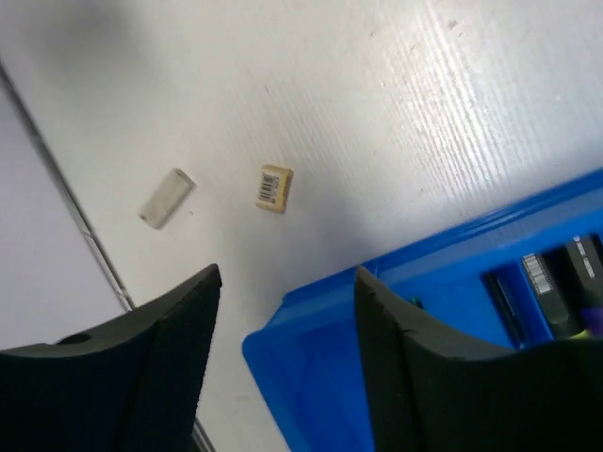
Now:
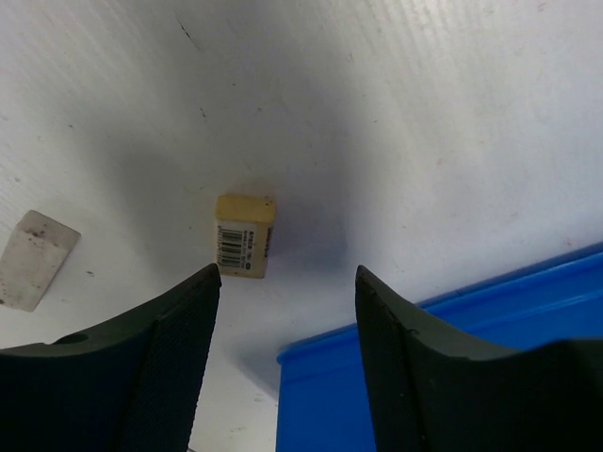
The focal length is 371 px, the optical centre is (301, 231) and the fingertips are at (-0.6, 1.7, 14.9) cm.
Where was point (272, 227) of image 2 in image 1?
[291, 177]
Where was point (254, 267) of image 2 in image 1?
[277, 202]
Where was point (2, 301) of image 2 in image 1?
[144, 217]
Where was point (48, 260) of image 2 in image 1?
[178, 191]
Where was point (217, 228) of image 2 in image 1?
[261, 173]
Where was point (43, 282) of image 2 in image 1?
[170, 208]
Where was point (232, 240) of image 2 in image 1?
[267, 181]
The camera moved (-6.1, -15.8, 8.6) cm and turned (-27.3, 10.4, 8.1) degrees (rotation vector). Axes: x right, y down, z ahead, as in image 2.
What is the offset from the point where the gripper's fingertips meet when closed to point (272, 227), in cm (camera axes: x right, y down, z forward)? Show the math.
In image 1: (291, 177)
Lens distortion: small
Without the rotation = (291, 177) rotated by (27.3, -10.4, -8.1) degrees = (187, -31)
Disparity in y = -31 - 227 = -258 px
Pixels from centre = -31 - 231 = -262 px
Depth = (focal length · move down - pixels from centre · move ahead) / disparity = (371 · (-15.8) - (-262) · 8.6) / (-258) = (-5861.8 - (-2253.2)) / (-258) = -3608.6 / (-258) = 14.0 cm
Right of the camera = (x - centre x) · depth / focal length = (272 - 301) · 14.0 / 371 = -1.1 cm
Down from the camera = (y - centre y) · depth / focal length = (227 - 231) · 14.0 / 371 = -0.2 cm
From the fingertips = (right, down, depth) - fingertips = (-1.1, -0.2, 14.0) - (-0.6, 1.7, 14.9) = (-0.5, -1.9, -0.9) cm
Between the fingers? no
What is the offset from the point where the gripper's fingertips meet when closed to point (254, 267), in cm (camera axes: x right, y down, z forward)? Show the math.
In image 1: (277, 202)
Lens distortion: small
Without the rotation = (277, 202) rotated by (27.3, -10.4, -8.1) degrees = (177, 7)
Disparity in y = 7 - 267 = -260 px
Pixels from centre = 7 - 231 = -224 px
Depth = (focal length · move down - pixels from centre · move ahead) / disparity = (371 · (-15.8) - (-224) · 8.6) / (-260) = (-5861.8 - (-1926.4)) / (-260) = -3935.4 / (-260) = 15.1 cm
Right of the camera = (x - centre x) · depth / focal length = (254 - 301) · 15.1 / 371 = -1.9 cm
Down from the camera = (y - centre y) · depth / focal length = (267 - 231) · 15.1 / 371 = 1.5 cm
From the fingertips = (right, down, depth) - fingertips = (-1.9, 1.5, 15.1) - (-0.6, 1.7, 14.9) = (-1.3, -0.2, 0.2) cm
Between the fingers? yes
